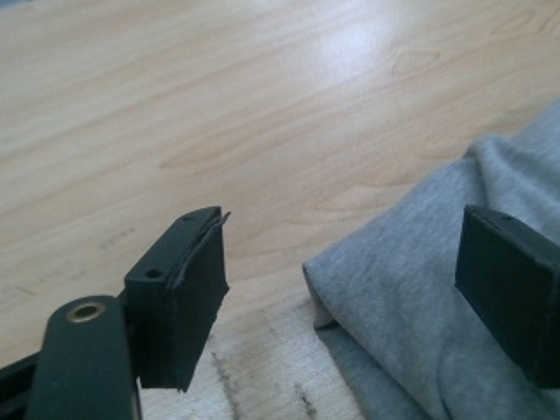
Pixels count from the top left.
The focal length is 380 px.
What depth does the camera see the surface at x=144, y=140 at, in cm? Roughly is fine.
Approx. 18 cm
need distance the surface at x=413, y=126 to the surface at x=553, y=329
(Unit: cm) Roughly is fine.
Approx. 13 cm
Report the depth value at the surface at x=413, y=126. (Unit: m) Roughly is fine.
Approx. 0.18 m
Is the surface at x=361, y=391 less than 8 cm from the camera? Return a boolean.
False
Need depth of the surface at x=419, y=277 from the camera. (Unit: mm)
Approx. 108 mm
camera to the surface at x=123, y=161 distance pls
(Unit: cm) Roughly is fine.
Approx. 18 cm
